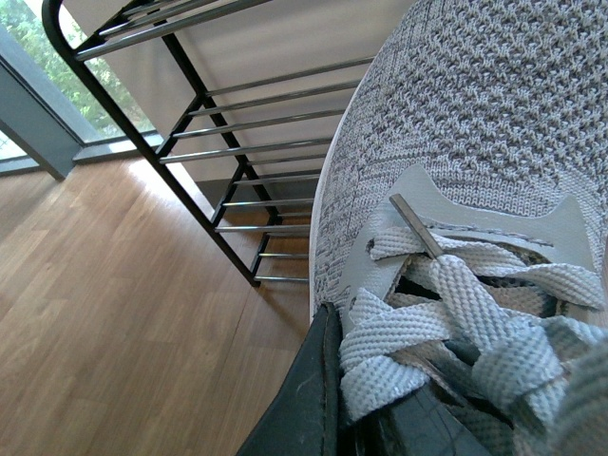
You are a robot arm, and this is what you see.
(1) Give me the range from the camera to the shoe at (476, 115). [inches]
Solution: 4
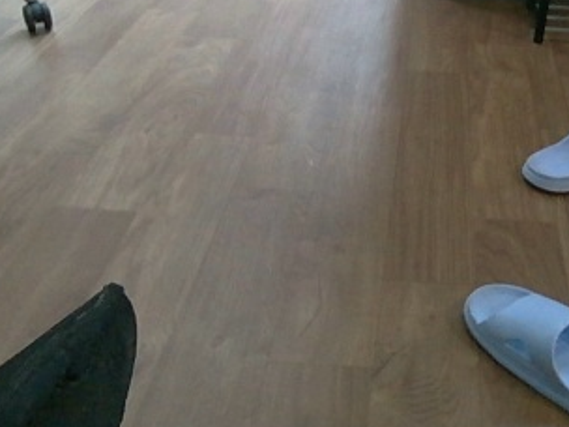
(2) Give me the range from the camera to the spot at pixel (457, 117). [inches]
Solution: 44
